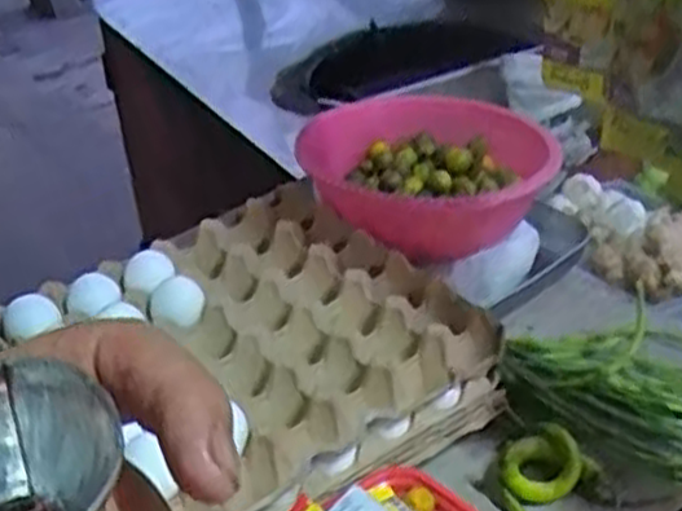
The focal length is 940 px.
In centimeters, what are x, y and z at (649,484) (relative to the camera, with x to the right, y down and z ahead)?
(22.3, 16.6, 67.8)

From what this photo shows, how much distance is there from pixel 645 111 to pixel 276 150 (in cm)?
87.5

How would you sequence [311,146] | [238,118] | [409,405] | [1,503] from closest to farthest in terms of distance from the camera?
[1,503]
[409,405]
[311,146]
[238,118]

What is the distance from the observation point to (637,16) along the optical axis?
54.9 cm

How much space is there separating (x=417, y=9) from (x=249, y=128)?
1.665ft

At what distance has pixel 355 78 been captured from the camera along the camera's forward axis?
152.5 centimetres

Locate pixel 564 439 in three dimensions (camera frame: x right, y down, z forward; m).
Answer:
(0.166, 0.136, 0.696)

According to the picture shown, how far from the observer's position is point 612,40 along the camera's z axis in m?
0.57

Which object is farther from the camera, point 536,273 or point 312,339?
point 536,273

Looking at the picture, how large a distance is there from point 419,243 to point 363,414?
8.27 inches

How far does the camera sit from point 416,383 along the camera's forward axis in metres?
0.66

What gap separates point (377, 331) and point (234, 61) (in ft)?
3.17

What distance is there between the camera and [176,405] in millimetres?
176

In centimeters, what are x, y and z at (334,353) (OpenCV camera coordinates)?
(-0.5, 7.1, 68.0)

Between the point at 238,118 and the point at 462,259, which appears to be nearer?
the point at 462,259

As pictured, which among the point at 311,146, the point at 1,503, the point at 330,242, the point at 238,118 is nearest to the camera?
the point at 1,503

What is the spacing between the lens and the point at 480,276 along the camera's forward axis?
0.82 metres

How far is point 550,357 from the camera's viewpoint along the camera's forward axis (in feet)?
2.60

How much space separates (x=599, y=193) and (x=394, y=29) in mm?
568

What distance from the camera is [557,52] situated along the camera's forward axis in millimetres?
615

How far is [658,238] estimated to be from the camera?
3.025ft

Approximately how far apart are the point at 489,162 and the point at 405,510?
0.39 m

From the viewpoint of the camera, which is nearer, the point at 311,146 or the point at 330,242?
the point at 330,242
